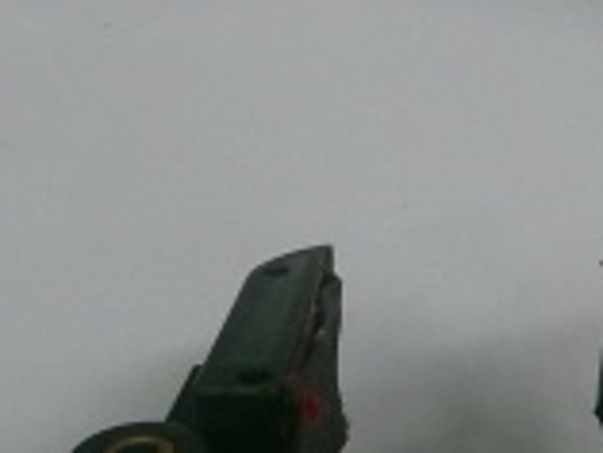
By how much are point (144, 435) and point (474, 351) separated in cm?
7.0

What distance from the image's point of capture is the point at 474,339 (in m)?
0.13

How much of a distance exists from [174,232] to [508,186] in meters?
0.06

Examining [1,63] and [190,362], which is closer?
[190,362]

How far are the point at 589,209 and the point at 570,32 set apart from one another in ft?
0.17

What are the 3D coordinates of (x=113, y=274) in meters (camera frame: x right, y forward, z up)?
(-0.031, 0.143, -0.008)

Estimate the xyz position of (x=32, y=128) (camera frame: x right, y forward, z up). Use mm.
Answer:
(-51, 167, 18)

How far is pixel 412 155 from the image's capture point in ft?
0.51

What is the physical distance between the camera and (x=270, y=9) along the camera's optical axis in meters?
0.19

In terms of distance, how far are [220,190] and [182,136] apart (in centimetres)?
1.6

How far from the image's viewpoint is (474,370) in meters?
0.13

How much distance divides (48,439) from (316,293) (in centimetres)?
5.7

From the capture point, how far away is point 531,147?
6.15 inches

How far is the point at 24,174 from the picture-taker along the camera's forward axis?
0.522 feet

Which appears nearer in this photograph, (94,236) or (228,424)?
(228,424)

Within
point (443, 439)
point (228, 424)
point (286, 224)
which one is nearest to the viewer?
point (228, 424)

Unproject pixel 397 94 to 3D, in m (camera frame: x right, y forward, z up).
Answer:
(0.019, 0.168, 0.026)

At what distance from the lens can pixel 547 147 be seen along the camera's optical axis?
0.512 feet

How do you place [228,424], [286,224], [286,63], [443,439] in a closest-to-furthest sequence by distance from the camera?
[228,424]
[443,439]
[286,224]
[286,63]

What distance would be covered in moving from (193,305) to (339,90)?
0.06m

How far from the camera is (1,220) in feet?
0.50

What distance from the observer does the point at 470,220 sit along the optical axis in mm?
145
